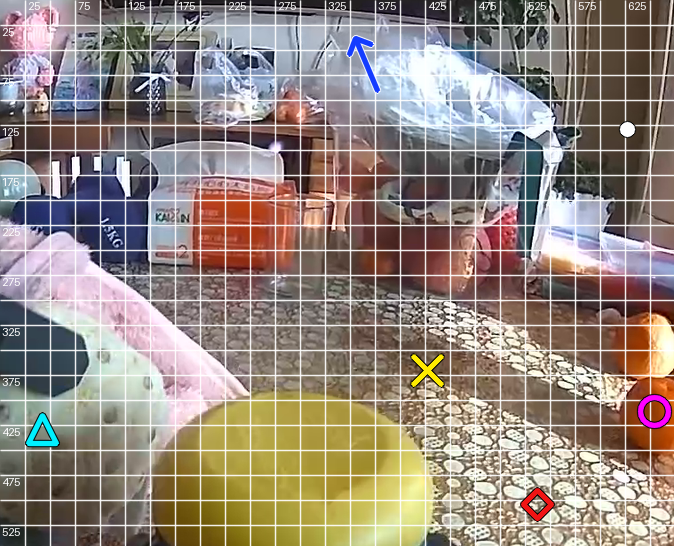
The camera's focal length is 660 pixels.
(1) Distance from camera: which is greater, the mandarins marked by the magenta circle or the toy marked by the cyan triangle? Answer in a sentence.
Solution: The mandarins lie farther out.
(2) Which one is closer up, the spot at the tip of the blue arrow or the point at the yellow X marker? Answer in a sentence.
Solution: The point at the yellow X marker is in front.
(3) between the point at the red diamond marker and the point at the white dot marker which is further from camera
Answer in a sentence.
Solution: The point at the white dot marker is deeper.
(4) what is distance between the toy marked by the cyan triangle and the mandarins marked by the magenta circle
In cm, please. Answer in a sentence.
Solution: They're about 33.4 cm apart.
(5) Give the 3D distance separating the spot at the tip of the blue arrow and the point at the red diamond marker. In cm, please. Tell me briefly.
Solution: Just about 40.0 cm.
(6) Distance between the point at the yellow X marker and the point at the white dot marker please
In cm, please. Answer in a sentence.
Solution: The distance is about 165.3 cm.
